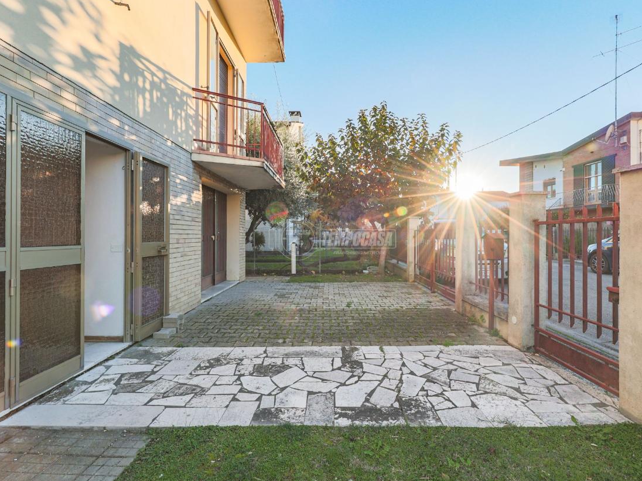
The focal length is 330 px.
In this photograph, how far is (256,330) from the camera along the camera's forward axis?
200 inches

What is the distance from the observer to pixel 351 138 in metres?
10.9

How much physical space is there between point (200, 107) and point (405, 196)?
662 centimetres

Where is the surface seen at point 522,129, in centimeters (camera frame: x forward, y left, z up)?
(1331, -843, 464)

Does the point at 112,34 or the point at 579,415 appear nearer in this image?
the point at 579,415

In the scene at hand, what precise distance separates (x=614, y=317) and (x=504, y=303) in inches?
81.9

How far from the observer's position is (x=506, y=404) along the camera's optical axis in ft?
9.13

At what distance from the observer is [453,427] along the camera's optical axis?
8.11 feet

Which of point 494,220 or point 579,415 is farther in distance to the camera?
point 494,220

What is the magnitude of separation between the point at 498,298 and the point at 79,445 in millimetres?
6153

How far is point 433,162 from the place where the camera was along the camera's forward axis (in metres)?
10.5

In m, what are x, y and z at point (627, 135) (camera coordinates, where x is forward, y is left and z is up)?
(16.41, -15.98, 5.48)

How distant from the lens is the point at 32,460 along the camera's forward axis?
2222 millimetres

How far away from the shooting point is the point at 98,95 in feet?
12.5

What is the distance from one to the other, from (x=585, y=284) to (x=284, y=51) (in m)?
9.25

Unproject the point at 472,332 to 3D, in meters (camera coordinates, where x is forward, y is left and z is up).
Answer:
(4.92, -2.32, -1.40)

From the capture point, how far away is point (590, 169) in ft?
65.4

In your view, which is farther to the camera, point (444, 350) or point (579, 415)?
point (444, 350)

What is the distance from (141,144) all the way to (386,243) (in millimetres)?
8955

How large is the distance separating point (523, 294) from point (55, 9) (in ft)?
19.1

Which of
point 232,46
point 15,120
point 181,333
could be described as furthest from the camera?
point 232,46

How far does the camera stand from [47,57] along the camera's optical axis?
10.1ft

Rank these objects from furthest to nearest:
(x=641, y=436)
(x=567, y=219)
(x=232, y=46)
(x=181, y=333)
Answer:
(x=232, y=46), (x=181, y=333), (x=567, y=219), (x=641, y=436)
